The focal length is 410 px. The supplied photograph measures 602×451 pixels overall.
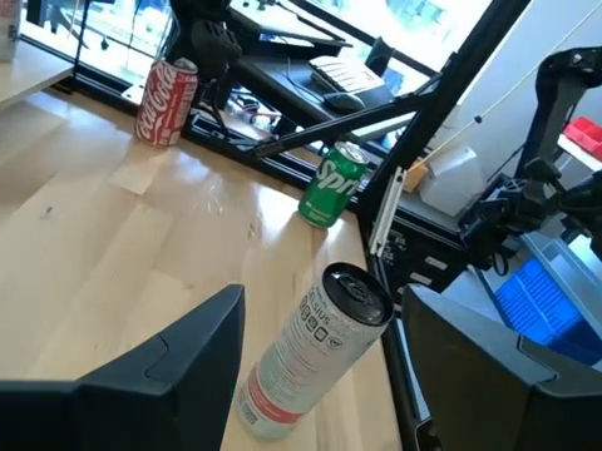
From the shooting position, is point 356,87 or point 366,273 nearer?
point 366,273

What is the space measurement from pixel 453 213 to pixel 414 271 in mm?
3052

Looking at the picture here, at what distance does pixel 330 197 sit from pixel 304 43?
2.464ft

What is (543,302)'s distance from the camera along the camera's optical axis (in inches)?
96.37

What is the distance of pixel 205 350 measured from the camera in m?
0.069

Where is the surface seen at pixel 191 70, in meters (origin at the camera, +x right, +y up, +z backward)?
(-0.151, 0.213, -0.552)

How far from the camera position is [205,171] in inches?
23.93

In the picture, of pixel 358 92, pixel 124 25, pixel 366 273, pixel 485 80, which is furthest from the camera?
pixel 485 80

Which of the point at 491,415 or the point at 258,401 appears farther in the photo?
the point at 258,401

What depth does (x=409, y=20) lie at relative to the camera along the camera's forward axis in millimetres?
3391

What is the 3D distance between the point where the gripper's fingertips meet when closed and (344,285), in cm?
16.5

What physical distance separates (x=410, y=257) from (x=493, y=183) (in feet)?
10.330

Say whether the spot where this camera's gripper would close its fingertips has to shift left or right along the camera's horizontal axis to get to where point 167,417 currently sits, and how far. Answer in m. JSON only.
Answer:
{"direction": "left", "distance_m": 0.024}

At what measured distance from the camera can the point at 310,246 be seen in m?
0.583

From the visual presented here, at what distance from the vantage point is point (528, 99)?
342.2 centimetres

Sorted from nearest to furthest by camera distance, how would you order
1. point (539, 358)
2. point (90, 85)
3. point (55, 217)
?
point (539, 358)
point (55, 217)
point (90, 85)

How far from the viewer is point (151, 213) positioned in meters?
0.477

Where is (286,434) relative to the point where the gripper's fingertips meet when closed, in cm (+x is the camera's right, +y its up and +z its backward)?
(-1.8, -15.0, -21.8)

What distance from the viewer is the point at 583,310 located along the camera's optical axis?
87.61 inches

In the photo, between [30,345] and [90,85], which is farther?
[90,85]

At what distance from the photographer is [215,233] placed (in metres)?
0.505

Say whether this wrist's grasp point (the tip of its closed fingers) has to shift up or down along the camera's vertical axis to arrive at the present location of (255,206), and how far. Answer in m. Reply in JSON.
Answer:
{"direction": "up", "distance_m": 0.049}

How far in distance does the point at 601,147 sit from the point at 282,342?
2.585 metres

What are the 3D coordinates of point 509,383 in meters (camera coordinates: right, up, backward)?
(0.032, -0.024, -0.063)

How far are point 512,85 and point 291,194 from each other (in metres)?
3.372

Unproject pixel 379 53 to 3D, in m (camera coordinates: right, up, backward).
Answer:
(0.488, 1.081, -2.568)

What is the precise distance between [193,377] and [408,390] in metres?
0.436
